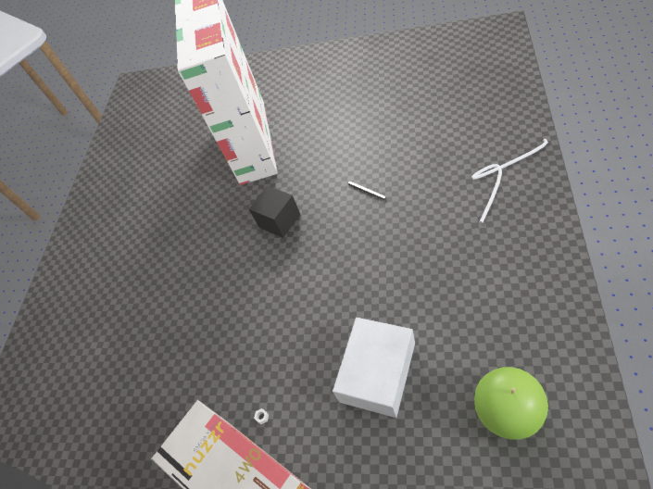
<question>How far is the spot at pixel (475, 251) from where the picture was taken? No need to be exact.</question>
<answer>24 inches.</answer>
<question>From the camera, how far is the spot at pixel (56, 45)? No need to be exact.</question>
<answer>94 inches.</answer>
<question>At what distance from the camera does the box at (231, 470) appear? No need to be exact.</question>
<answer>18 inches.</answer>
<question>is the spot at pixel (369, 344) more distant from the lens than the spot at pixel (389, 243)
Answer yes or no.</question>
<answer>No.</answer>
